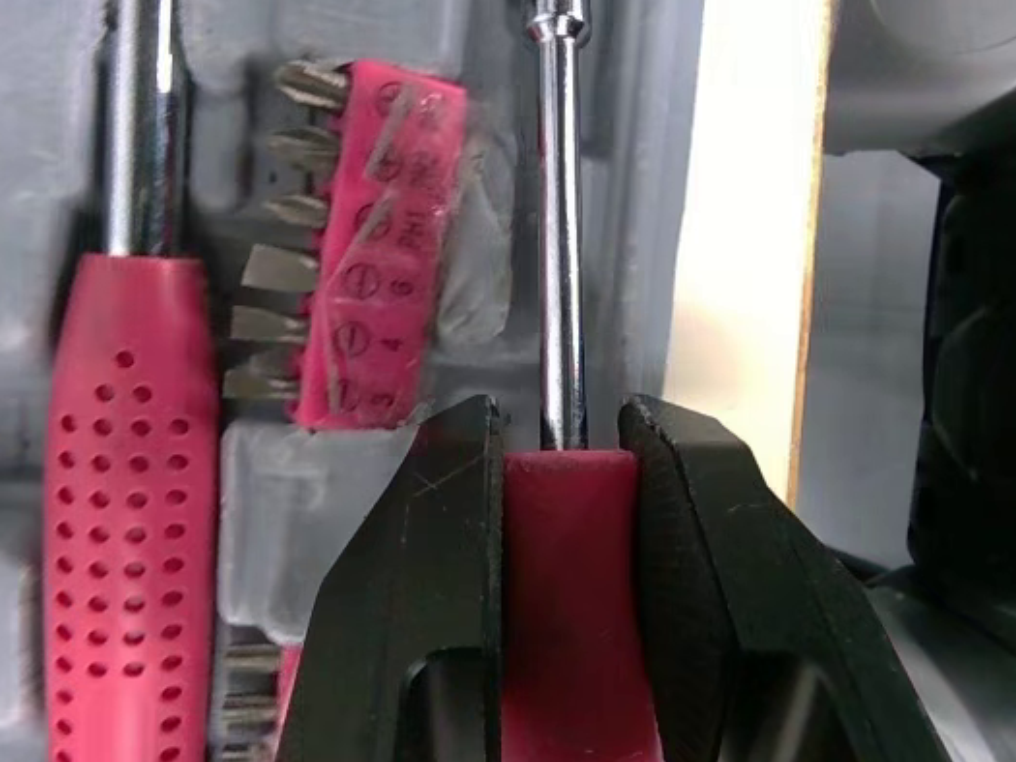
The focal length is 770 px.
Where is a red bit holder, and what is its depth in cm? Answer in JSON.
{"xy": [378, 238], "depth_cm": 10.2}
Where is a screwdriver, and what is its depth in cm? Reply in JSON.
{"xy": [552, 190], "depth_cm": 10.2}
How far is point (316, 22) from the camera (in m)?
0.100
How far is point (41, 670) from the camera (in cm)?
10.7
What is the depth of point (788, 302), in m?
0.135
